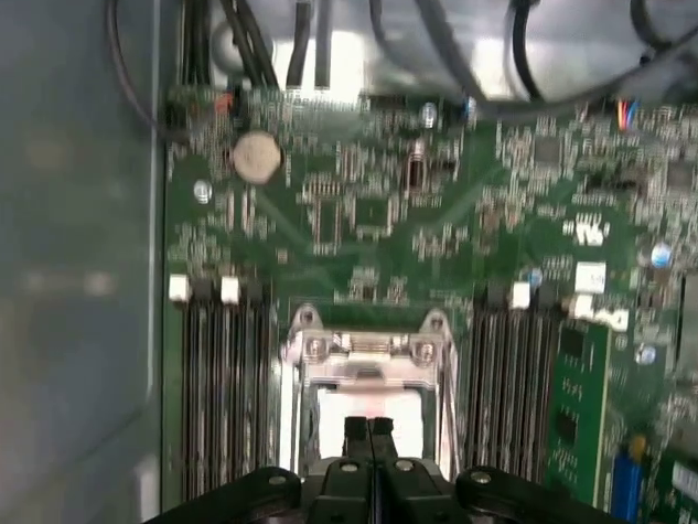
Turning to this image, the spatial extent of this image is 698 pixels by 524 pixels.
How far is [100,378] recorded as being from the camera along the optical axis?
14.7cm

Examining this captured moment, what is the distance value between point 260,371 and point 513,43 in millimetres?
181

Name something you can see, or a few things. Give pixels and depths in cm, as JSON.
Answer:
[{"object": "cover", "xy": [364, 346], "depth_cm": 18.4}]

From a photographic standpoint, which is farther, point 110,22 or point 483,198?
point 483,198

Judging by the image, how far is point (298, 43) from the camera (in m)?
0.198

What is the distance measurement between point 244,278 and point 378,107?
92 mm

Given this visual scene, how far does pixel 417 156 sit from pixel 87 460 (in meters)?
0.159

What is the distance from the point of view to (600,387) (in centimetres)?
15.9

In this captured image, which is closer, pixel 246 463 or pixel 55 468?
pixel 55 468

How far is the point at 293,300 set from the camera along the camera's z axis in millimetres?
189

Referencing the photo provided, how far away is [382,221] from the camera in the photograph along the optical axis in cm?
18.8

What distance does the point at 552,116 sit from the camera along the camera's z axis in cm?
18.5

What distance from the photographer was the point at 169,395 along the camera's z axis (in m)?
0.188

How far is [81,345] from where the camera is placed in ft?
0.442

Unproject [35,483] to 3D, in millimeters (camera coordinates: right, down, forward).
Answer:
(-85, 60, 116)

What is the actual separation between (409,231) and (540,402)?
0.093 meters

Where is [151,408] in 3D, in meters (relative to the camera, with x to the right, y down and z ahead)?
(-0.084, 0.062, 0.184)
